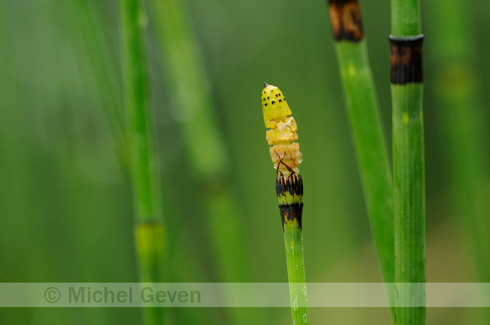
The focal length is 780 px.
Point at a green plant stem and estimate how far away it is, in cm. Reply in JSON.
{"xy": [408, 202], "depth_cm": 11.6}
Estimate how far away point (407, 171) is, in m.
0.12
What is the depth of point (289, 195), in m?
0.11
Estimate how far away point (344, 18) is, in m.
0.13
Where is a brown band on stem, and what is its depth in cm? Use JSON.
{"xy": [406, 59], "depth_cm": 11.7}
